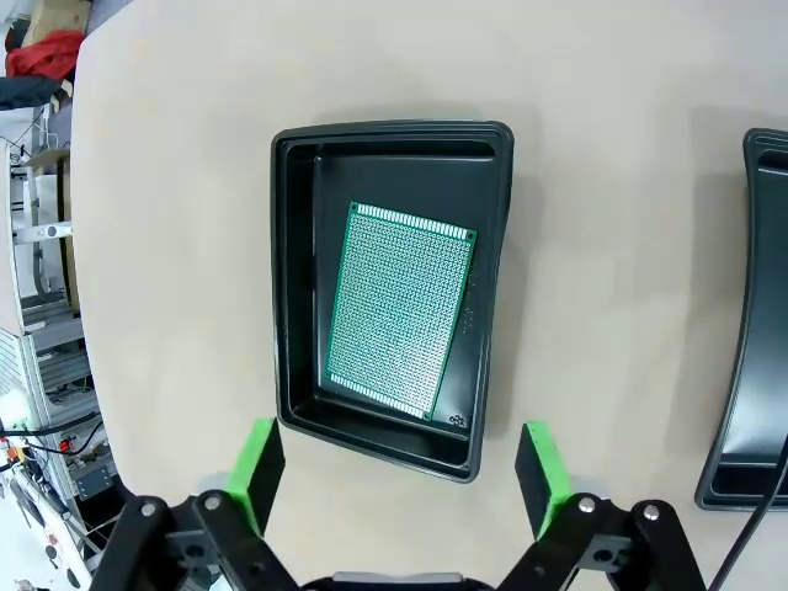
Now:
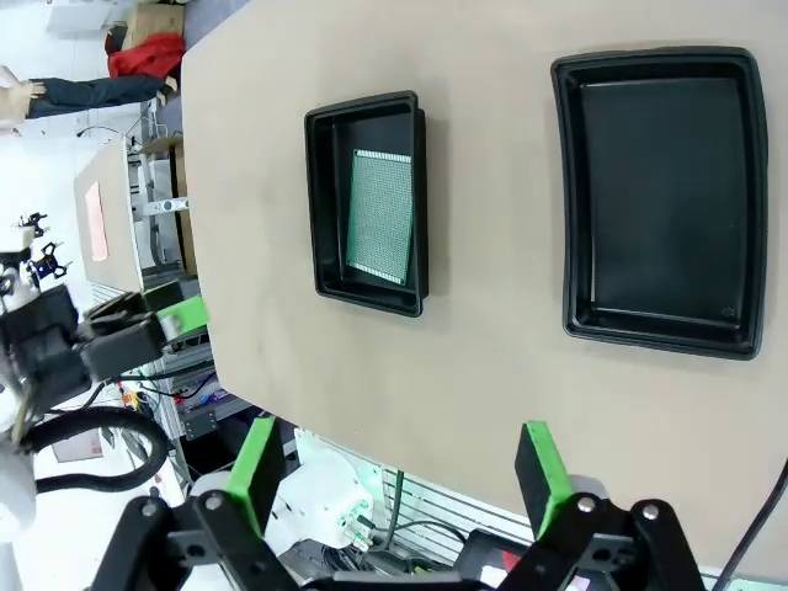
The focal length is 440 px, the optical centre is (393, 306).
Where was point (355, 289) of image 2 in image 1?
[344, 421]
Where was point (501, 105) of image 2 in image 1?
[631, 169]
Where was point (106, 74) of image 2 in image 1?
[3, 73]
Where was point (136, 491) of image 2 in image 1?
[32, 549]
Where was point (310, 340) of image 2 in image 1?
hidden
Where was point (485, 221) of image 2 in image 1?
[584, 341]
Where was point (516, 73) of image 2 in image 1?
[658, 125]
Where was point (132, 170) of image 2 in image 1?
[18, 184]
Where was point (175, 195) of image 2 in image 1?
[60, 217]
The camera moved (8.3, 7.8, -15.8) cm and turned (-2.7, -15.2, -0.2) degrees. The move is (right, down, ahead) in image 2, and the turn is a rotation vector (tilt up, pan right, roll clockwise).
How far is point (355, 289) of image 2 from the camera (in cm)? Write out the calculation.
Match in image 1: (344, 421)
Lens distortion: small
Without the rotation = (344, 421) rotated by (2.7, 15.2, 0.2) degrees = (461, 400)
Parallax in y = 400 − 289 = 111 px
Pixels from centre = 400 − 306 = 94 px
Depth = (focal length × move down − pixels from centre × move ahead) ÷ parallax = (440 × 7.8 − 94 × (-15.8)) ÷ 111 = (3432 − (-1485.2)) ÷ 111 = 4917.2 ÷ 111 = 44.3 cm
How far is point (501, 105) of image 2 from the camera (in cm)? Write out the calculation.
Match in image 1: (631, 169)
Lens distortion: too large to triangulate
Depth ≈ 30.8 cm
